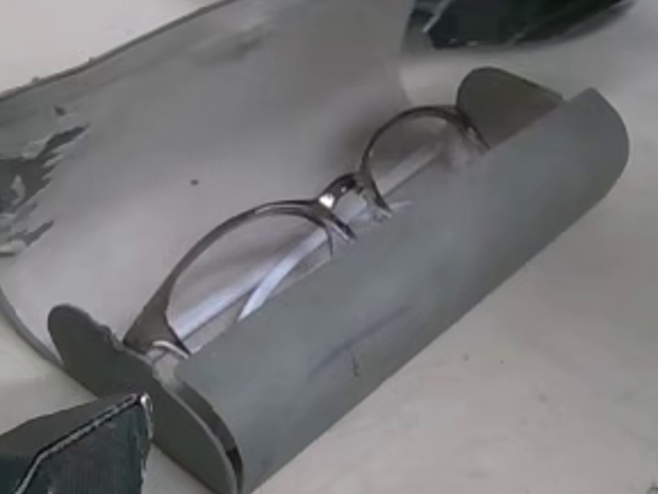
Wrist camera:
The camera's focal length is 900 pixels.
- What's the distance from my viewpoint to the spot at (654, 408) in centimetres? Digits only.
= 21
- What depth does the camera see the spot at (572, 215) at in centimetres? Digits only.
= 26
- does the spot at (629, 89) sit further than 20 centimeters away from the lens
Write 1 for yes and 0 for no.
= 1
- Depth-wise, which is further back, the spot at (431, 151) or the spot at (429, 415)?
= spot at (431, 151)
